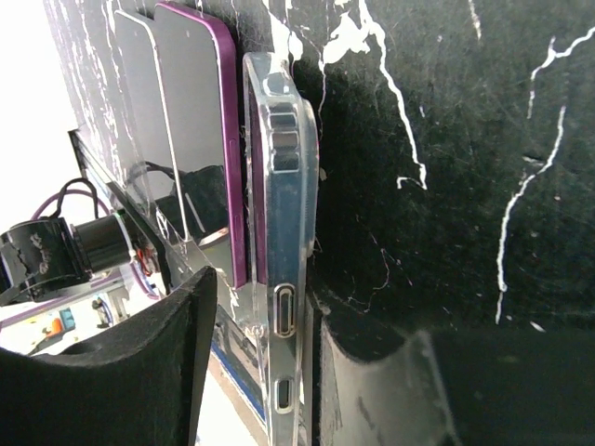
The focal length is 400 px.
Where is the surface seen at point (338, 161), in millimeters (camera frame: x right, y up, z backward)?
(13, 20, -134)

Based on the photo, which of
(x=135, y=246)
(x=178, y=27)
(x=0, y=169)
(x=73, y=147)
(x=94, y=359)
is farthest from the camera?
(x=73, y=147)

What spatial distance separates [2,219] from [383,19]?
2.527ft

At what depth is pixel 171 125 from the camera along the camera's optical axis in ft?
0.749

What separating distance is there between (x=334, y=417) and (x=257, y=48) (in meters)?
0.131

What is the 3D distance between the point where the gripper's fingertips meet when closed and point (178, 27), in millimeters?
115

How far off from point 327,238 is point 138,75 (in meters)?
0.175

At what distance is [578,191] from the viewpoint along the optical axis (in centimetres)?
8.0

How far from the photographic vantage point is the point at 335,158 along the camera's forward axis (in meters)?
0.136

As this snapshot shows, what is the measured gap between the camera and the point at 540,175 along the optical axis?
8.5cm

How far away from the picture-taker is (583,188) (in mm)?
79

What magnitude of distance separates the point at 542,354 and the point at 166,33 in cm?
20.3

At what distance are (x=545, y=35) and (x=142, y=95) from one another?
9.16 inches

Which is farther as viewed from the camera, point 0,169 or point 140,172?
point 0,169

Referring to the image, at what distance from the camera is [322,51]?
125 millimetres

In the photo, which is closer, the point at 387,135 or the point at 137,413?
the point at 137,413

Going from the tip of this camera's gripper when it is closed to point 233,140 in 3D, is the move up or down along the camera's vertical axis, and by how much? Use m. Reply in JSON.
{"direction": "up", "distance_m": 0.056}

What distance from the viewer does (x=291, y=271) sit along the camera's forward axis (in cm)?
12.6

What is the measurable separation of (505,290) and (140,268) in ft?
1.702

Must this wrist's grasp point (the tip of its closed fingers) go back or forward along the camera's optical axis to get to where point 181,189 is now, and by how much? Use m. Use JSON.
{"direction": "forward", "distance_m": 0.108}

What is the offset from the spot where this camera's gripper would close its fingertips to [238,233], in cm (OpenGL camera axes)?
(-1.5, 1.4, -6.2)

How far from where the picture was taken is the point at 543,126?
82 mm

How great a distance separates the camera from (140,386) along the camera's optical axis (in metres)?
0.066

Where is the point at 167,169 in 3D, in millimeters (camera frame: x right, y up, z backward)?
(-87, 36, -264)

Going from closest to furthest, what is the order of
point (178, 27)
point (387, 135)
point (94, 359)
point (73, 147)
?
point (94, 359) → point (387, 135) → point (178, 27) → point (73, 147)

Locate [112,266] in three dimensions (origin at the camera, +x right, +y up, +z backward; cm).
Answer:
(-21.6, -5.1, -46.0)

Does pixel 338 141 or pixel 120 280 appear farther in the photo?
pixel 120 280
